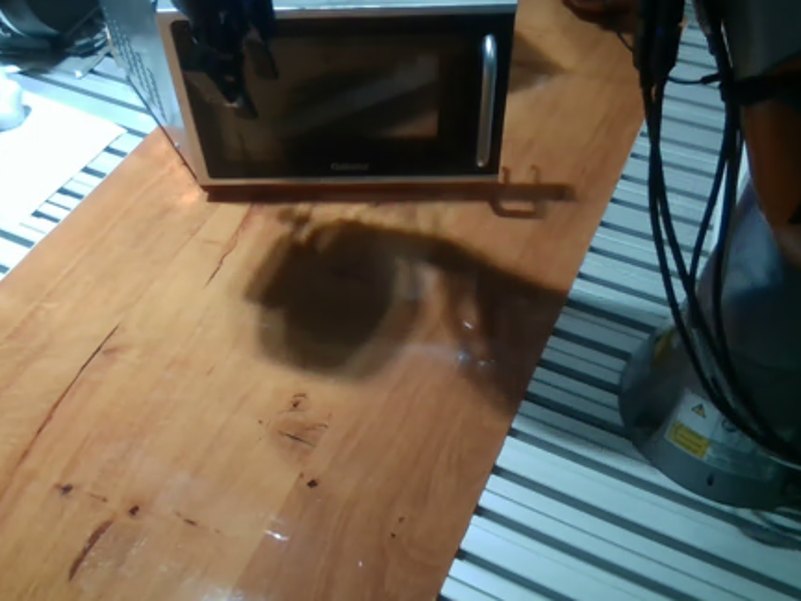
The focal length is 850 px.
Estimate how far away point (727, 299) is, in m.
0.682
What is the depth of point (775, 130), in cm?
49.6
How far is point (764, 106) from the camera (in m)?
0.497
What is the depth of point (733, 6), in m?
0.495
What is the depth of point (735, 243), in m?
0.687
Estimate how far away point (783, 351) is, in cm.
65.7
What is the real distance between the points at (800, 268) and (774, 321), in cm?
15.2
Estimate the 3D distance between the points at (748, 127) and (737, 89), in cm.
2.3
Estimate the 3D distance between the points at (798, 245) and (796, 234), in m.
0.008
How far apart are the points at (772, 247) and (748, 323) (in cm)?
15.6
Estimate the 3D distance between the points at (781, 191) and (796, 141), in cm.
3.2
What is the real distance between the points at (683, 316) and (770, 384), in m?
0.087
